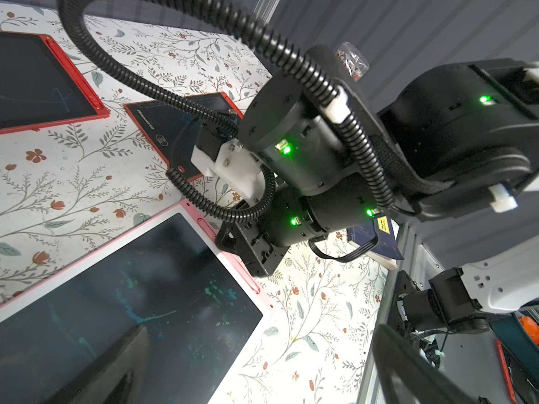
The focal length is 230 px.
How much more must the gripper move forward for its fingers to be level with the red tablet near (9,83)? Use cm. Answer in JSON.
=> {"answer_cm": 23.5}
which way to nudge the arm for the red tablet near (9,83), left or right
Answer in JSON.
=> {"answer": "left"}
